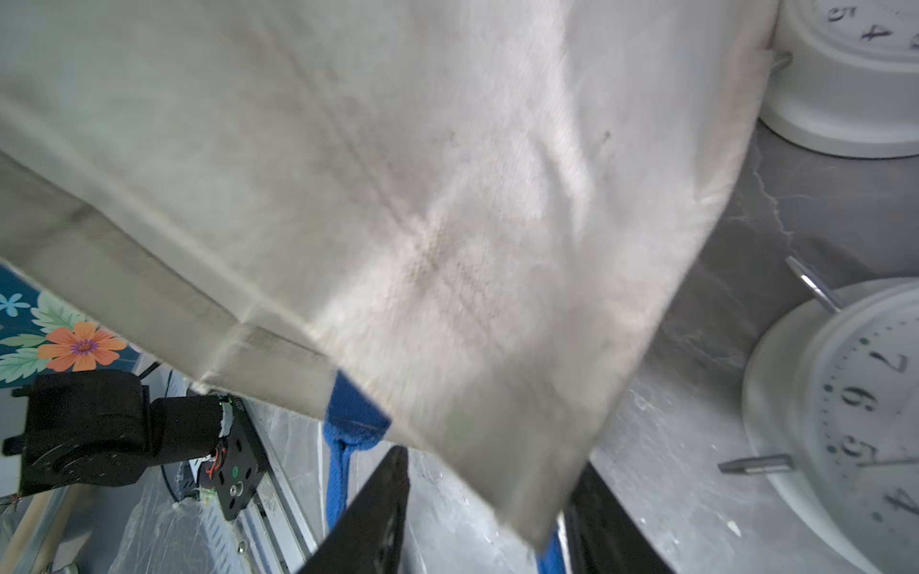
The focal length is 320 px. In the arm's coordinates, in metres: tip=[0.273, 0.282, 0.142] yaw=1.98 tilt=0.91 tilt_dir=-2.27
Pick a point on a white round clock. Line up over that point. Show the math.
White round clock: at (846, 397)
Spot straight below the gripper: (576, 428)
Error right in the image ≈ 0.108 m
Error up in the image ≈ 0.018 m
Image right, in the arm's axes = (cos(yaw), sin(yaw)) = (cos(1.98), sin(1.98)) = (-0.398, 0.917)
Image up, in the arm's axes = (-sin(yaw), cos(yaw)) = (-0.917, -0.398)
Move = error right × image right + error up × image up = 0.108 × (-0.398, 0.917) + 0.018 × (-0.917, -0.398) = (-0.059, 0.092) m
Target = tip + move = (0.273, 0.282) + (-0.059, 0.092) = (0.214, 0.374) m
Length of the move = √((-0.059)² + 0.092²) = 0.109 m
Lined up already (within 0.02 m)? 0.109 ≥ 0.02, so no
